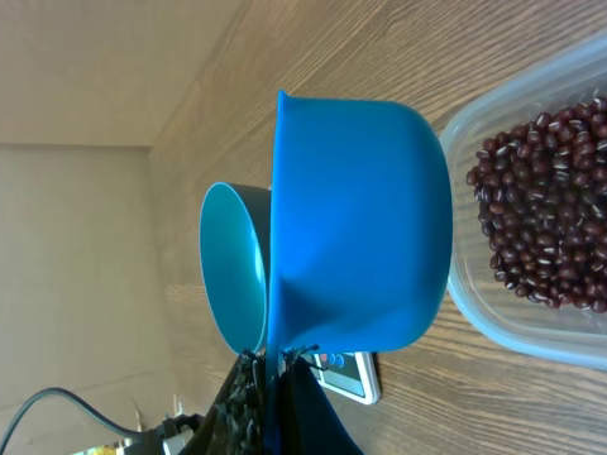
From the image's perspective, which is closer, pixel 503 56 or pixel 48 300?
pixel 503 56

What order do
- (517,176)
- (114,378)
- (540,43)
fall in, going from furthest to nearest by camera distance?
(114,378)
(540,43)
(517,176)

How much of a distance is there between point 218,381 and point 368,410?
452 mm

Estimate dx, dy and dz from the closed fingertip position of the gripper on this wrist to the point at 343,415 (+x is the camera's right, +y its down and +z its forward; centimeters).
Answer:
(4.6, 16.2, 33.5)

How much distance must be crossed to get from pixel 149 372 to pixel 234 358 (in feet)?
1.464

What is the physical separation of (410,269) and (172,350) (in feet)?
3.522

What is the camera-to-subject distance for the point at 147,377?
1001 mm

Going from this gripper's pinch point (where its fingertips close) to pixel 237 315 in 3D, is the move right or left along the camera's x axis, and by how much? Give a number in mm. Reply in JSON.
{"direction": "left", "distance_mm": 66}

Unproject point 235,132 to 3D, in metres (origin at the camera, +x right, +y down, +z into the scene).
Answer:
(-0.098, -0.138, 0.588)

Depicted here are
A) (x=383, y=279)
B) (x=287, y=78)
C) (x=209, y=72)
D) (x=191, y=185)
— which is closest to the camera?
(x=383, y=279)

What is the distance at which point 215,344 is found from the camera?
2.492 ft

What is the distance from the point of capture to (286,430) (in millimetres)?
68

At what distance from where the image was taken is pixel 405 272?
0.085 meters

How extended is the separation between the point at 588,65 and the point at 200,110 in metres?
0.641

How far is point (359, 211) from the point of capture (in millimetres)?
83

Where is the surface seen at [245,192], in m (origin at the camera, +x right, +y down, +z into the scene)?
(-0.049, -0.030, 0.348)

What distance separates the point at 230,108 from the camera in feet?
1.961

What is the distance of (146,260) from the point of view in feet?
3.383

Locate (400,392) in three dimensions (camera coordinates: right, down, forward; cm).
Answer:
(8.2, 14.0, 35.3)

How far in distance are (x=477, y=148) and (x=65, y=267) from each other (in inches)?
38.02

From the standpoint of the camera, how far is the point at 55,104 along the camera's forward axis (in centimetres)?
70.3

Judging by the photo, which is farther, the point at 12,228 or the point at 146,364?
the point at 146,364

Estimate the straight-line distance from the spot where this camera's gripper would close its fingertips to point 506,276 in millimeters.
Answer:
156

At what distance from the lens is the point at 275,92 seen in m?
0.480

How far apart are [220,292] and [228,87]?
313mm

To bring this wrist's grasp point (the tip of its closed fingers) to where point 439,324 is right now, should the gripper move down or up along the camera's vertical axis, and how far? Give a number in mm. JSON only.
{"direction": "down", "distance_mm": 37}
